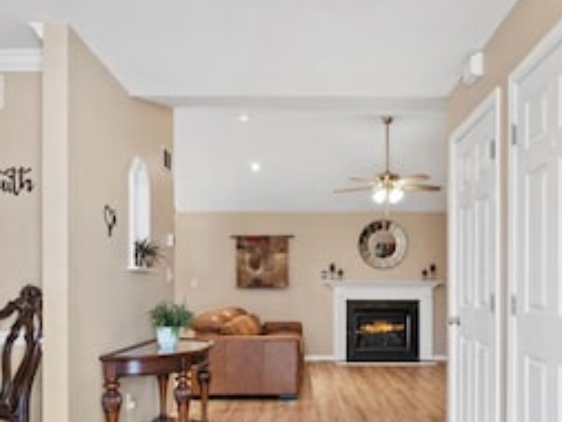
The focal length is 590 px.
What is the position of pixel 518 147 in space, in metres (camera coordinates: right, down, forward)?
(1.05, -0.26, 2.60)

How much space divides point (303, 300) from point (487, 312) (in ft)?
20.8

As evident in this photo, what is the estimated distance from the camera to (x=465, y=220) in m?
3.44

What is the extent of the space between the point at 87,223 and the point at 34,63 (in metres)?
0.92

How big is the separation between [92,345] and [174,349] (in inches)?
21.5

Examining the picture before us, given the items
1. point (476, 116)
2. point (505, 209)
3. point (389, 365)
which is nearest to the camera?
point (505, 209)

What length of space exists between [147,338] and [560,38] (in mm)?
3208

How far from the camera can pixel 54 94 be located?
3047mm

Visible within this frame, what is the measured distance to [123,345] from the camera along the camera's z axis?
3703 mm

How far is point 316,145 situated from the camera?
7.70 m

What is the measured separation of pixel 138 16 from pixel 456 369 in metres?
2.60

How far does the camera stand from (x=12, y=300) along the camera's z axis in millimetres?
3217

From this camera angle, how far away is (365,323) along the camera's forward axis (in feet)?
29.4

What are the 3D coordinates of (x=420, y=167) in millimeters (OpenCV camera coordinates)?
(1890, -525, 7935)

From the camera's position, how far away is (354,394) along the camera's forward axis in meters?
6.14

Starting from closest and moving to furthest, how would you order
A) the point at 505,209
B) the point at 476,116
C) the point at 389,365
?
the point at 505,209 < the point at 476,116 < the point at 389,365

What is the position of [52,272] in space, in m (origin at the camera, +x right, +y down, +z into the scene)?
(-1.11, 0.32, 2.95)

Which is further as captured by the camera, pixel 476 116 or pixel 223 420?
pixel 223 420

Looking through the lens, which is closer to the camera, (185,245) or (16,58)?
(16,58)

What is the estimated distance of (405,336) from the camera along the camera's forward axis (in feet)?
29.2

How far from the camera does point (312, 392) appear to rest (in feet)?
20.7

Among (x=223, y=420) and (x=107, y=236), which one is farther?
(x=223, y=420)

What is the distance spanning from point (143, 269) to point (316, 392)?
3096mm
